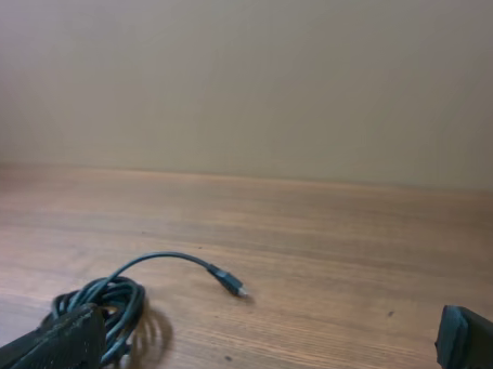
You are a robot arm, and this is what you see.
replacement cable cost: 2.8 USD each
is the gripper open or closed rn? It's open.
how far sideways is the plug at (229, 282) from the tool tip left: 52 millimetres
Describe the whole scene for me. A dark cable lies loosely coiled on a brown wood-look surface, with one end arching out to a connector with a metal tip. Behind the surface is a plain beige wall. Black gripper fingers show at the bottom left and bottom right corners.
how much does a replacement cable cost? 2.8 USD each
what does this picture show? A wrist camera view of a coiled dark cable on a brown wooden-looking surface, with a plain wall behind it.
